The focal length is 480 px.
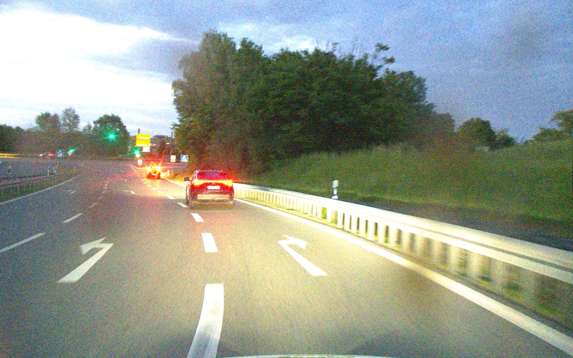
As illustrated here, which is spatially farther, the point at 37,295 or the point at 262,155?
the point at 262,155

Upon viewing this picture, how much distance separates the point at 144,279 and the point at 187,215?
10.6m

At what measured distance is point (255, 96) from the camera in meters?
35.6

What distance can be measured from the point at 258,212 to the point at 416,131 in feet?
175

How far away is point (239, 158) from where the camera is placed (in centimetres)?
4111

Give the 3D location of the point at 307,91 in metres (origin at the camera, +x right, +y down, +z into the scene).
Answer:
(1.16, -5.54, 33.24)

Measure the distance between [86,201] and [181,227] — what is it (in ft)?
40.5

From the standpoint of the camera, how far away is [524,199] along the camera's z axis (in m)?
8.80

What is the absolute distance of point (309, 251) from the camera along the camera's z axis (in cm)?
979

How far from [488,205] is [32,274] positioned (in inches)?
325

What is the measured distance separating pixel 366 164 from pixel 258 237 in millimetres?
10188

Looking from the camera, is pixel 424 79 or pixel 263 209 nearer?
pixel 263 209

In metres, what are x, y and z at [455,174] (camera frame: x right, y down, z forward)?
(4.36, -0.03, 12.77)

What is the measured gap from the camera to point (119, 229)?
13145 millimetres

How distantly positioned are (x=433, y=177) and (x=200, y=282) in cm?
871

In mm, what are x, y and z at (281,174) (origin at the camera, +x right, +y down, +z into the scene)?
(-620, -113, 31688)

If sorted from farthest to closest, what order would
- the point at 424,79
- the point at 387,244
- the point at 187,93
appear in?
the point at 424,79
the point at 187,93
the point at 387,244

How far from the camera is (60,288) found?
21.7ft

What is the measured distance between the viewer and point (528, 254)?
5.63 m

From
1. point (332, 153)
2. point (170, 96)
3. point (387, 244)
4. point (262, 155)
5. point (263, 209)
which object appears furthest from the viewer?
point (170, 96)

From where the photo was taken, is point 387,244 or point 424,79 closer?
point 387,244

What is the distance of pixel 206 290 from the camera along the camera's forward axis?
647 centimetres

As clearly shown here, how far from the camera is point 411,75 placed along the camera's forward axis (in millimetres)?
76833
